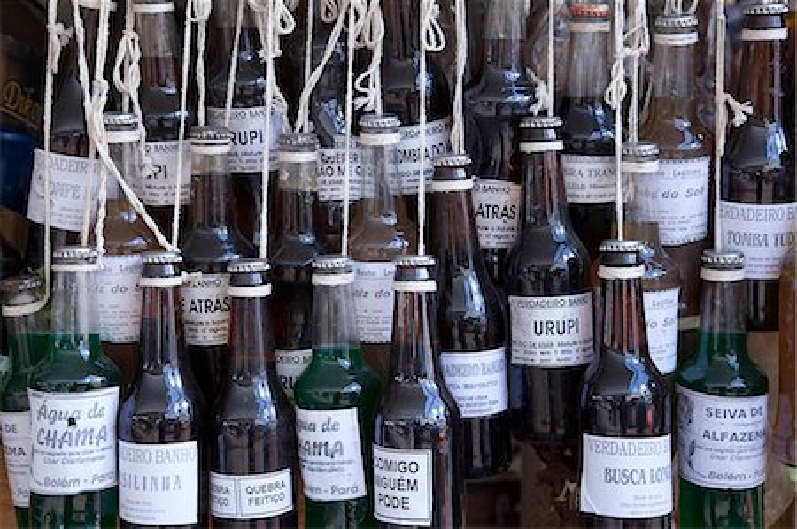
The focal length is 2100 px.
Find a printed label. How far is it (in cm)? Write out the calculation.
Location: (73, 441)
Opposite edges: (64, 494), (80, 393)
Size in pixels = sqrt((80 - 64)**2 + (494 - 393)**2) = 102 px
Actual size ~ 6.9 cm
Depth = focal length * actual size / size in pixels = 2100 * 6.9 / 102 = 142.1 cm
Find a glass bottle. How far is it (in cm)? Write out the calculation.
Location: (468, 321)
Opposite edges: (447, 158), (489, 473)
Size in pixels = sqrt((489 - 447)**2 + (473 - 158)**2) = 318 px
Actual size ~ 22.2 cm
Depth = focal length * actual size / size in pixels = 2100 * 22.2 / 318 = 146.6 cm
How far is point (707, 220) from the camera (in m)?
1.528
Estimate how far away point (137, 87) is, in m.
1.486
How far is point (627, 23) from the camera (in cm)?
151.3
